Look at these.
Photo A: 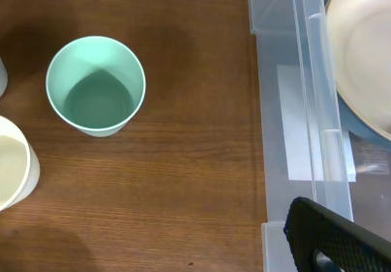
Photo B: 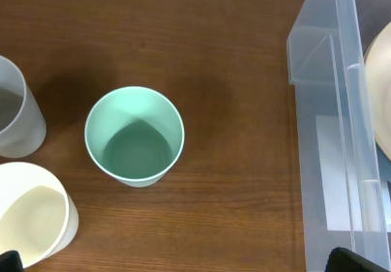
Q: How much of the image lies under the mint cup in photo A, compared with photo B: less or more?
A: more
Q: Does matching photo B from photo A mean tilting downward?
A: no
